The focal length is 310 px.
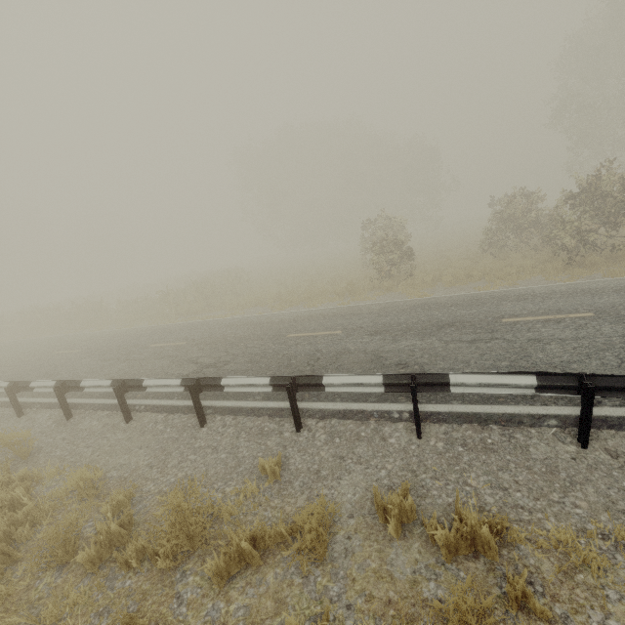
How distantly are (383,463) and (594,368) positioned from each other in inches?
152

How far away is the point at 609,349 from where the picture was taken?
549cm

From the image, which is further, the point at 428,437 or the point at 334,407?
the point at 334,407

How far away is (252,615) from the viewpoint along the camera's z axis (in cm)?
281

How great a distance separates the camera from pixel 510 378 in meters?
4.18

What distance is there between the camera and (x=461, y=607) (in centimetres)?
225

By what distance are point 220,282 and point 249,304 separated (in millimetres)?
9676

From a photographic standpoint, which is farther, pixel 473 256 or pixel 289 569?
pixel 473 256

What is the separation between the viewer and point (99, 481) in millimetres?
5039

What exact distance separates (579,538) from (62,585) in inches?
210

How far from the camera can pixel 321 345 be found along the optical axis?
838cm

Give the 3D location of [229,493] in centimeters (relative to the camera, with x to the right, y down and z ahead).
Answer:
(-114, 247, 426)

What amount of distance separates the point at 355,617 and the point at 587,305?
8425 mm

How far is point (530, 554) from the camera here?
2850 millimetres

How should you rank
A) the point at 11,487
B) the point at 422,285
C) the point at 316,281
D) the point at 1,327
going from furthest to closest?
the point at 1,327, the point at 316,281, the point at 422,285, the point at 11,487

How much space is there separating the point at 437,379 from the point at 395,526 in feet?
6.67

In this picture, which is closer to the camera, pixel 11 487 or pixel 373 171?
pixel 11 487

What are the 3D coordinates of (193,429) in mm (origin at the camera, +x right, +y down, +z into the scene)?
(-2287, 2249, 6023)

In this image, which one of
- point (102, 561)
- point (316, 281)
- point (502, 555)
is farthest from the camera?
point (316, 281)
